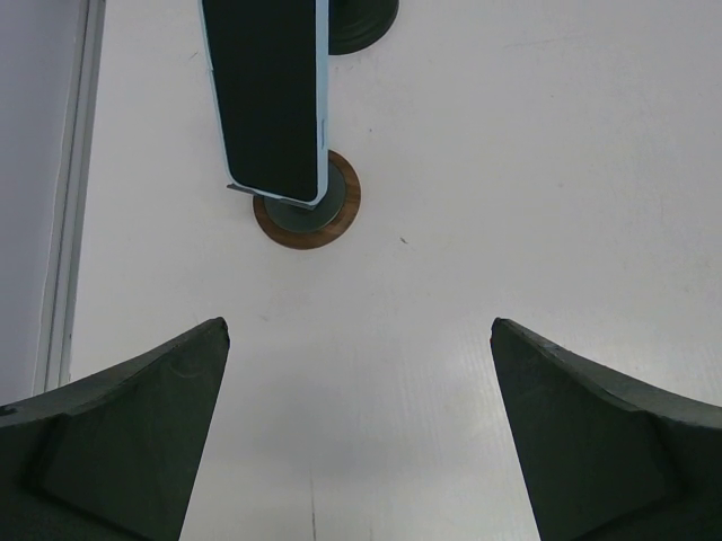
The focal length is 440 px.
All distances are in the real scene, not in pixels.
From the spot at (645, 64) to the spot at (53, 62) it is 23.8 inches.
The spot at (665, 215) has a depth from the camera of 13.4 inches.
The distance between the lens and the spot at (701, 123) is 13.9 inches.
From the look of it, the spot at (272, 59) is 9.7 inches from the camera.
Along the camera's viewing axis, the spot at (645, 64) is 14.7 inches out.
The spot at (675, 419) sits 2.6 inches from the camera.
